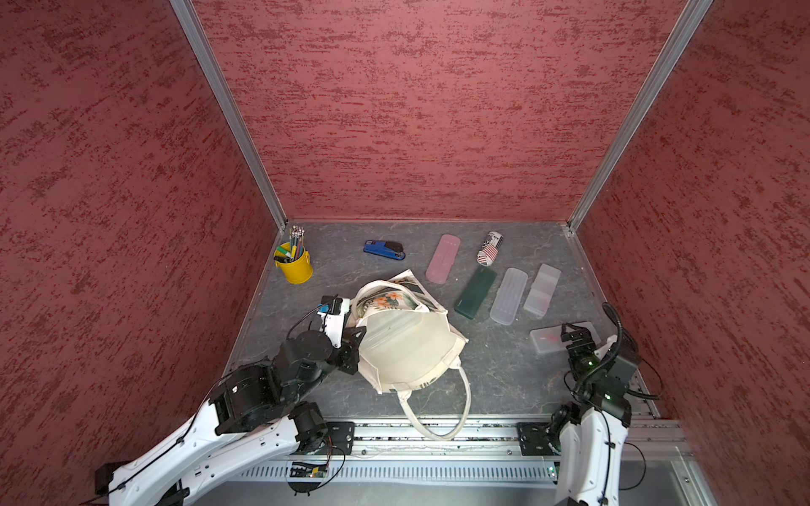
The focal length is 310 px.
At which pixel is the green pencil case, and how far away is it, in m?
(476, 291), 1.033 m
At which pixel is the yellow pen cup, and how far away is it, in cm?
(291, 255), 98.6 cm
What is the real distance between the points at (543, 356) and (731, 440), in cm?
39.6
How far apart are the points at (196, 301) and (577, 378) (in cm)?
98.7
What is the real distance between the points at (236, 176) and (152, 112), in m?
0.31
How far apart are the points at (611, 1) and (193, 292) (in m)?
1.23
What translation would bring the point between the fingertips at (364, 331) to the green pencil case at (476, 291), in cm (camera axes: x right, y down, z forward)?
32.0, -3.9, 36.7
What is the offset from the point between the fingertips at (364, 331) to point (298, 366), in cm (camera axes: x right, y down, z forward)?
-6.0, -0.6, -21.8
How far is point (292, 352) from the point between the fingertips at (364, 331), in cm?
23.6
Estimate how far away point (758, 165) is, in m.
0.60
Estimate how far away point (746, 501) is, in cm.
62.9
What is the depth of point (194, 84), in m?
0.78
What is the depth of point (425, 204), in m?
1.20
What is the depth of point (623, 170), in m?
0.99
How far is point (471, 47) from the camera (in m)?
0.78
